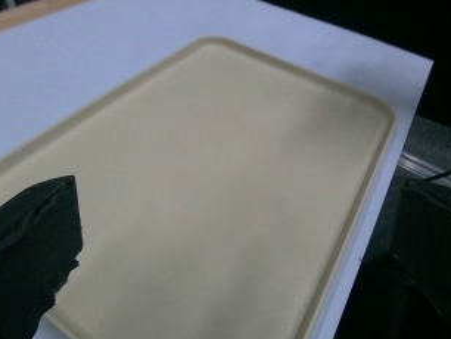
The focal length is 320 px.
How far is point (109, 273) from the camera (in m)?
0.215
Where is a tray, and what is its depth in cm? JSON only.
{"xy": [221, 156], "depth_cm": 30.0}
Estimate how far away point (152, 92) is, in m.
0.354
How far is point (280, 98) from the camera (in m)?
0.373
